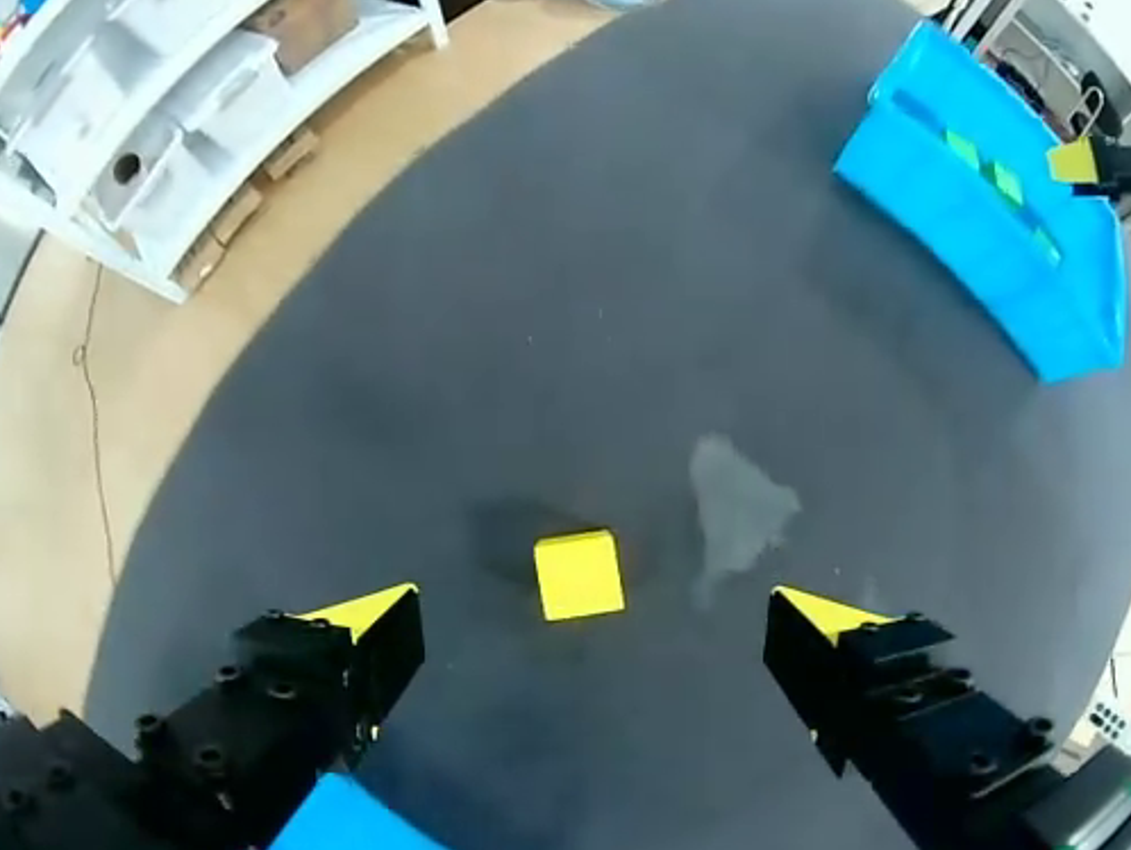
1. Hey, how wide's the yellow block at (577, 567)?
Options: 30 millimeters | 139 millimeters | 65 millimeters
30 millimeters
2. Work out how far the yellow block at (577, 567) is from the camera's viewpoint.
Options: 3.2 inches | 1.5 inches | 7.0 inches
7.0 inches
